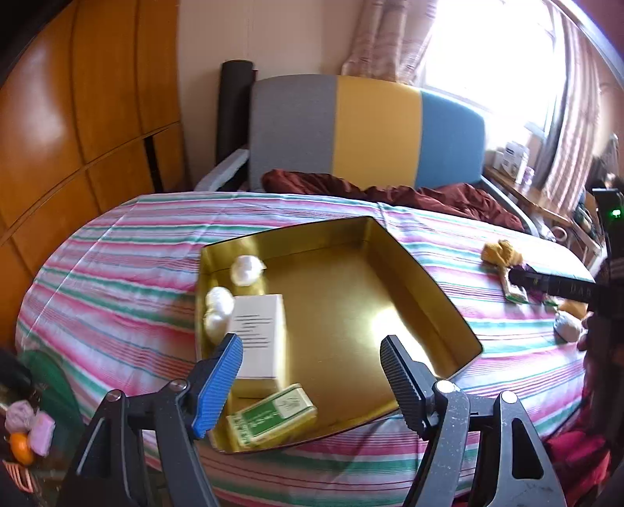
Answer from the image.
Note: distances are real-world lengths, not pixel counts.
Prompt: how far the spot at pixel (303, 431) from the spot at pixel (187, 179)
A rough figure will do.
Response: around 1452 mm

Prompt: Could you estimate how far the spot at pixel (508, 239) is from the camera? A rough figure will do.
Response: around 479 mm

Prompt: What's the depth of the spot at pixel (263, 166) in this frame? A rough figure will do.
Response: around 976 mm

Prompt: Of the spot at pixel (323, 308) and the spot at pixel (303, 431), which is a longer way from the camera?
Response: the spot at pixel (323, 308)

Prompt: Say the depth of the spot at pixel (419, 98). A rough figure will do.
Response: around 764 mm

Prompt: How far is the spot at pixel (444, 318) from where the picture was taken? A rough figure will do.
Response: around 259 mm

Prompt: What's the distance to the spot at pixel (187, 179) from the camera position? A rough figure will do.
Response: around 1227 mm

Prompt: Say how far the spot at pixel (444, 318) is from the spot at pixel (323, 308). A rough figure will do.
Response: around 155 mm

